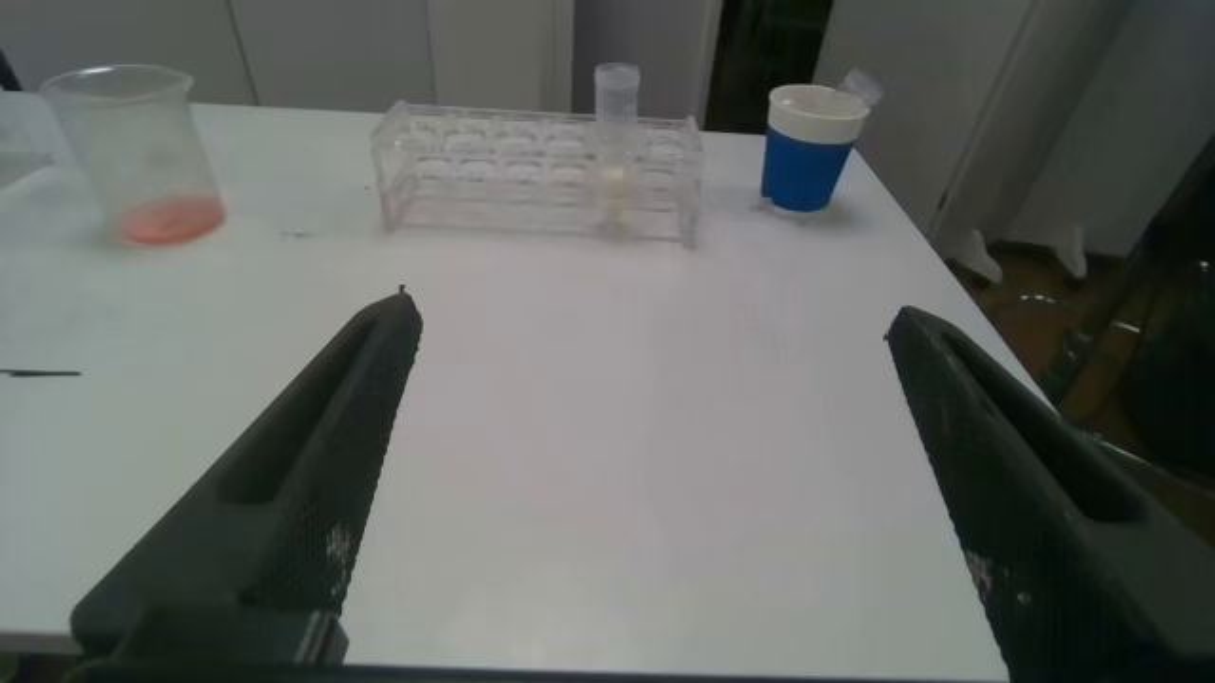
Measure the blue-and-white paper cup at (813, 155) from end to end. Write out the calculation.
Physical size ≈ 10.2 cm
Edge pixels: (809, 211), (820, 86)
Size in pixels = √((820 - 809)² + (211 - 86)²) = 125 px
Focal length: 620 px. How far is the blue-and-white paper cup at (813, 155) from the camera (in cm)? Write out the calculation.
Distance = focal length × physical size / size in pixels = 620 × 10.2 / 125 = 50.6 cm
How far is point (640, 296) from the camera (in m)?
0.423
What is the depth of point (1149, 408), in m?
1.294
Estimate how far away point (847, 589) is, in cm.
26.8
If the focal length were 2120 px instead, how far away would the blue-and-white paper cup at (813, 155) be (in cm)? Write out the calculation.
Distance = focal length × physical size / size in pixels = 2120 × 10.2 / 125 = 173.0 cm
